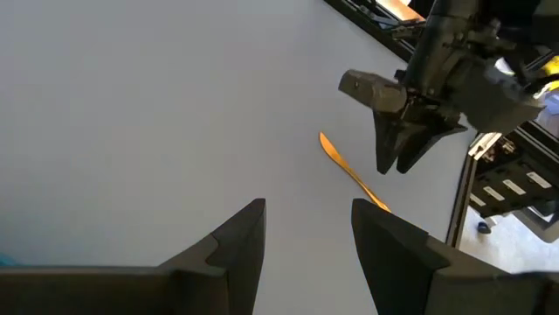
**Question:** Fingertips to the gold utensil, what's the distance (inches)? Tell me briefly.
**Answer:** Right now, the gold utensil is 10.7 inches from the gripper tips.

